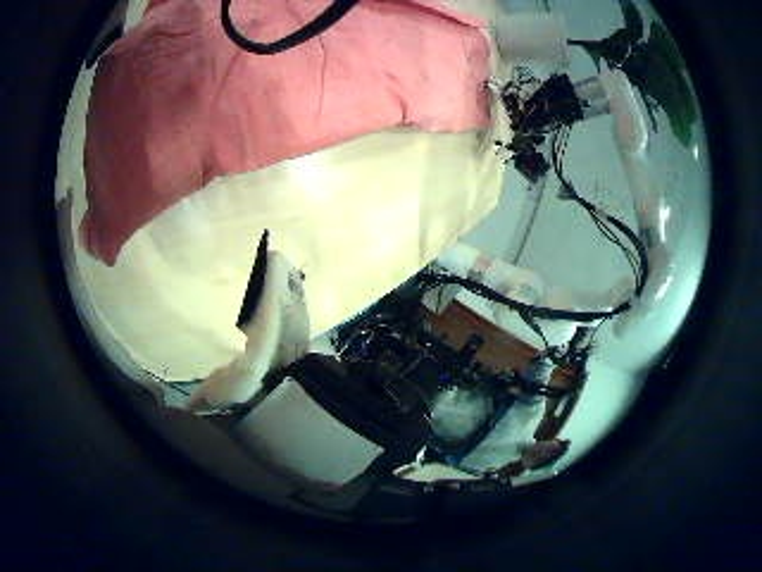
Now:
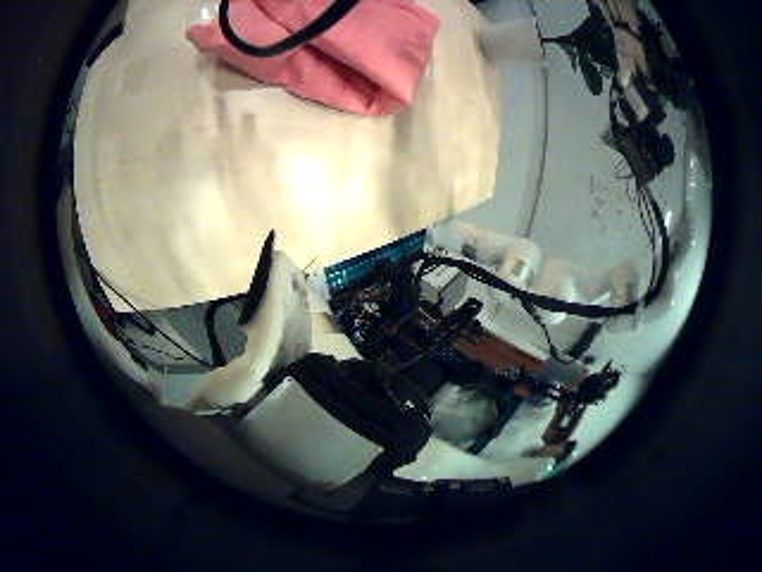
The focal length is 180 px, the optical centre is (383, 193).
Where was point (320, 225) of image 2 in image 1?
[323, 300]
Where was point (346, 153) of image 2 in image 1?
[343, 229]
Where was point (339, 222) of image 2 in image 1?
[342, 292]
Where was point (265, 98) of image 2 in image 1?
[221, 196]
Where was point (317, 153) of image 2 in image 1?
[308, 240]
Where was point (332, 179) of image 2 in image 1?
[329, 260]
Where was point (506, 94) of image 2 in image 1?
hidden
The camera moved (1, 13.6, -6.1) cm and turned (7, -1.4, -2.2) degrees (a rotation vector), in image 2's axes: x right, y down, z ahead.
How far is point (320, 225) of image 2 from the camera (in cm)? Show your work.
Same point in image 1: (323, 300)
Lens distortion: too large to triangulate
Estimated depth ≈ 28.4 cm
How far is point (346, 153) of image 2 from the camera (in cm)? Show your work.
Same point in image 1: (343, 229)
Lens distortion: small
Without the rotation = (343, 229) rotated by (-7, 1.4, 2.2) degrees = (345, 251)
Parallax in y = 251 − 153 = 98 px
Pixels from centre = 251 − 193 = 58 px
Depth = (focal length × move down − pixels from centre × move ahead) / parallax = (180 × 13.6 − 58 × (-6.1)) / 98 = (2448 − (-353.8)) / 98 = 2801.8 / 98 = 28.6 cm
